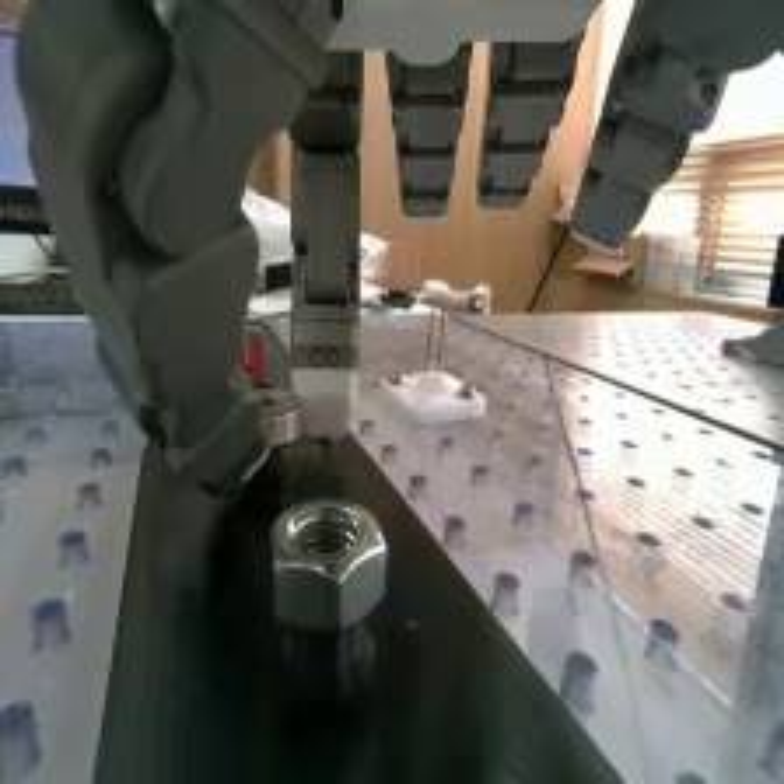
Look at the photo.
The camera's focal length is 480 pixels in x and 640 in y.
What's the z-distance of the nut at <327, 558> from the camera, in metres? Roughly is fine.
about 0.07 m
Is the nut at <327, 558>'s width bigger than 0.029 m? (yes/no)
no
